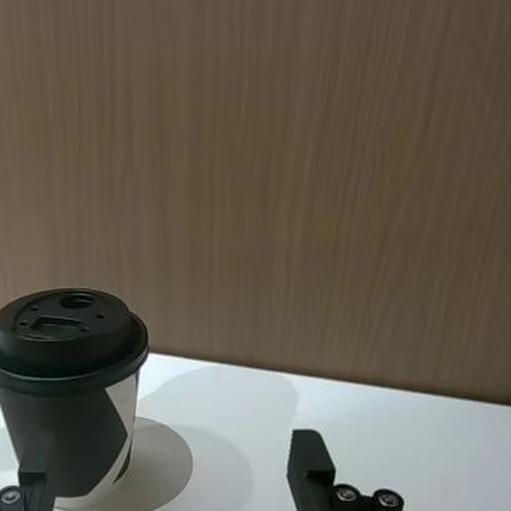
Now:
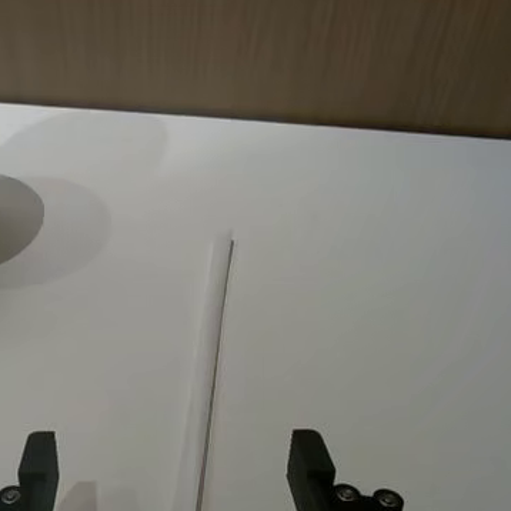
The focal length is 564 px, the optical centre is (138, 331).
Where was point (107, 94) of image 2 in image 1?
[243, 355]
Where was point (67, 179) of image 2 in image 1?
[210, 430]
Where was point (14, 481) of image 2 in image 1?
out of view
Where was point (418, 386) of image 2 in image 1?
out of view
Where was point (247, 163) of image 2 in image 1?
[371, 426]
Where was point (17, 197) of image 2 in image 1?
[168, 444]
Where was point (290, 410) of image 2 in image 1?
out of view
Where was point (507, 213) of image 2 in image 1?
out of view
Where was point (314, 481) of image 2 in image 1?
on the gripper
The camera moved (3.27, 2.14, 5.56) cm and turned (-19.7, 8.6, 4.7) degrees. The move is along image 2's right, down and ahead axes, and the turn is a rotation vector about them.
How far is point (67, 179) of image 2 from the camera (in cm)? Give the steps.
Match in image 1: (210, 430)
Lens distortion: small
Corrected for the turn = (210, 430) rotated by (19.7, -8.6, -4.7) degrees = (124, 231)
Parallax in x = 124 - 67 = 57 px
Pixels from centre = 124 - 138 = -14 px
Depth = (focal length * move right - pixels from centre * move ahead) / parallax = (564 * 3.27 - (-14) * 5.56) / 57 = (1844.28 - (-77.84)) / 57 = 1922.12 / 57 = 33.7 cm
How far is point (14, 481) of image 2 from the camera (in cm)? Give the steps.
Match in image 1: out of view, so can't triangulate
Depth by eye: about 20.2 cm
